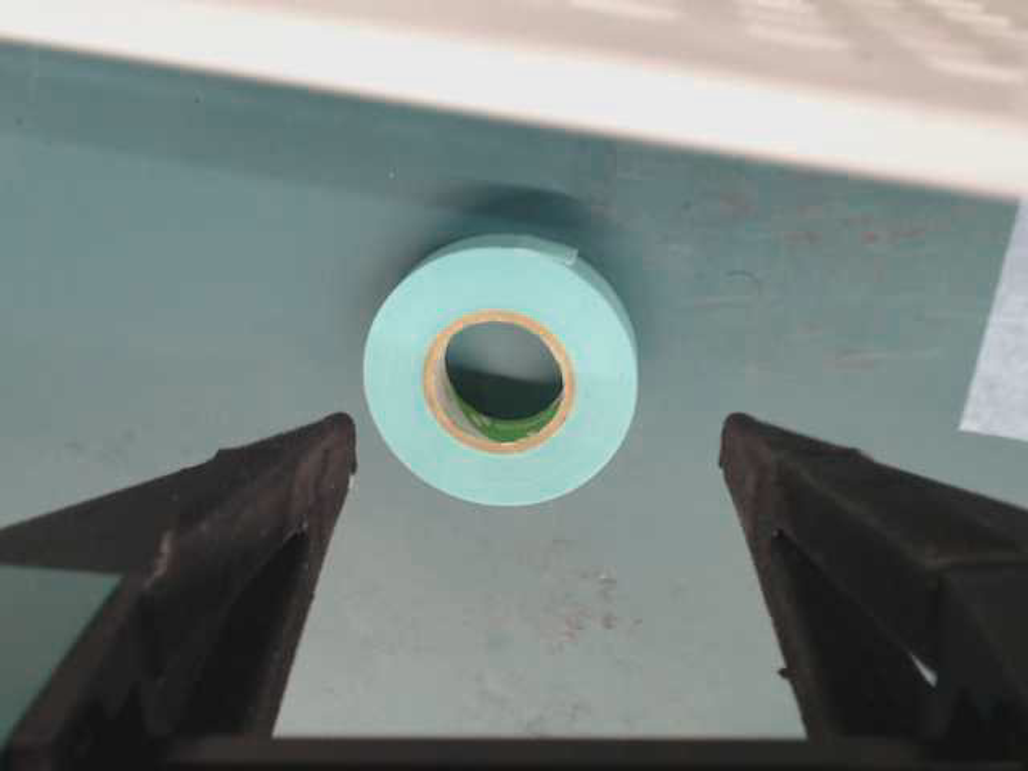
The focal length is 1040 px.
How wide is the tape located at (526,281) where the fingers would close on it (cm)?
=> 5.2 cm
